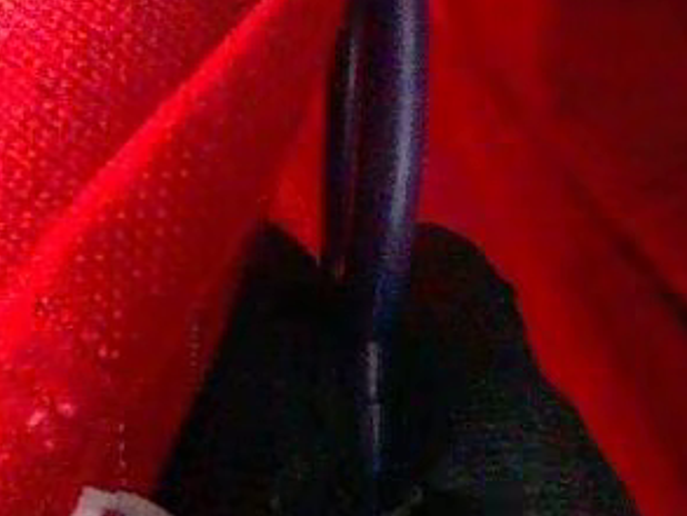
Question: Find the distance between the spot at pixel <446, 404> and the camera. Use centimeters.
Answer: 6.7 cm or so.

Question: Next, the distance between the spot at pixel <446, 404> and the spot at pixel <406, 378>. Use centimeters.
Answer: Somewhere around 0.4 cm.

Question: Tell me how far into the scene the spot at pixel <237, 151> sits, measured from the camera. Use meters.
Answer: Roughly 0.060 m.

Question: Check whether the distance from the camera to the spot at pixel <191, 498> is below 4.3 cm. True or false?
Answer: False.

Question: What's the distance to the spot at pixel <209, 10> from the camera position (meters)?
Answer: Maybe 0.059 m.

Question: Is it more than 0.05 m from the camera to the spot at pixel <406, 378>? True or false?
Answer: True.

